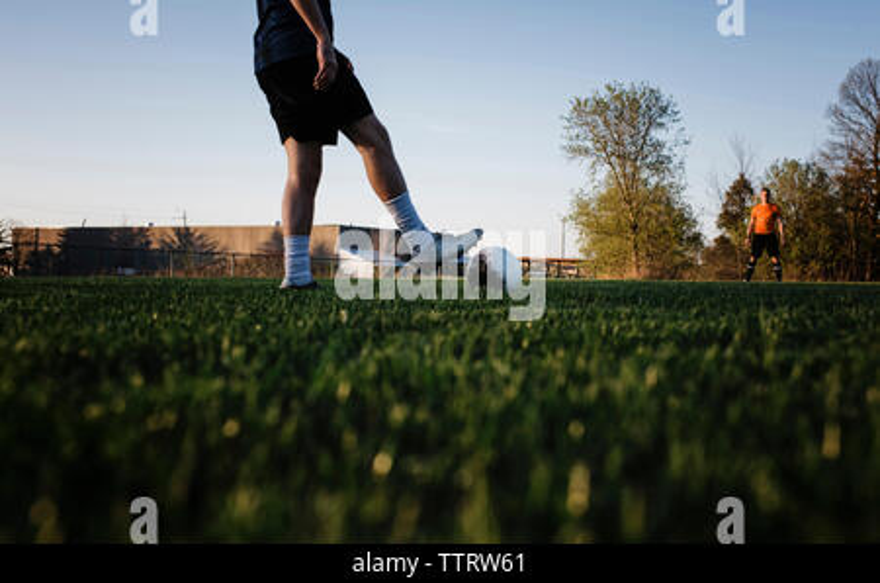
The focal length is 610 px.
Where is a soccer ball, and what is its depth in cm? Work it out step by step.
Position in the image: (495, 270)
Edge pixels: (468, 267), (521, 274)
Size in pixels = √((521 − 468)² + (274 − 267)²) = 53 px
True size ≈ 21.8 cm
Distance from the camera = focal length × true size ÷ size in pixels = 610 × 21.8 ÷ 53 = 250.9 cm
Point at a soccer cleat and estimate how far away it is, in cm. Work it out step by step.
Position in the image: (444, 247)
Edge pixels: (409, 255), (482, 237)
Size in pixels = √((482 − 409)² + (255 − 237)²) = 75 px
True size ≈ 30.0 cm
Distance from the camera = focal length × true size ÷ size in pixels = 610 × 30.0 ÷ 75 = 244.0 cm
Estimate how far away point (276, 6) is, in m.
2.28
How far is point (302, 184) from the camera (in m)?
2.30
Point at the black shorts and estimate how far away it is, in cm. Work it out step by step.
Position in the image: (311, 102)
Edge pixels: (261, 87), (372, 112)
Size in pixels = √((372 − 261)² + (112 − 87)²) = 114 px
True size ≈ 42.3 cm
Distance from the camera = focal length × true size ÷ size in pixels = 610 × 42.3 ÷ 114 = 226.3 cm
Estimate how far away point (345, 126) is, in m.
2.32
